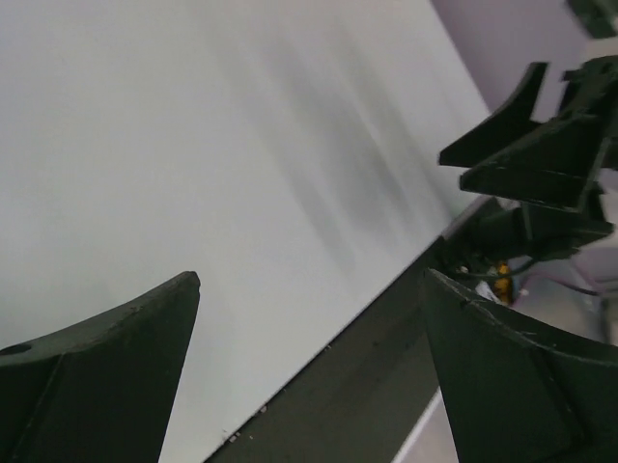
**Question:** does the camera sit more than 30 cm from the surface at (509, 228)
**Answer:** yes

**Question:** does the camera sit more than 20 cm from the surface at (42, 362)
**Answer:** no

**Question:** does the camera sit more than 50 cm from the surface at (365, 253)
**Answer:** no

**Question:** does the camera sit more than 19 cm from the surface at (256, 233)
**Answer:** yes

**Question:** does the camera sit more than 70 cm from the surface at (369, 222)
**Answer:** no

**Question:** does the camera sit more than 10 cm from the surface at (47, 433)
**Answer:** no

